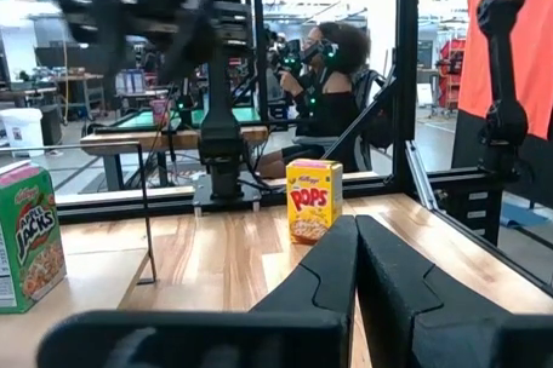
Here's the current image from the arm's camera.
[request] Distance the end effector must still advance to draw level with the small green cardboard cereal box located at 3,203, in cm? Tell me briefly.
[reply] 20.8 cm along the approach axis.
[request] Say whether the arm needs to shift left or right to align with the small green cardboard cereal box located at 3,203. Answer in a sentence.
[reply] The answer is left.
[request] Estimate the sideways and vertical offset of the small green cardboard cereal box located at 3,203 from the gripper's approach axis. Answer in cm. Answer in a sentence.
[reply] The gripper should go 28.9 cm left and 9.0 cm down.
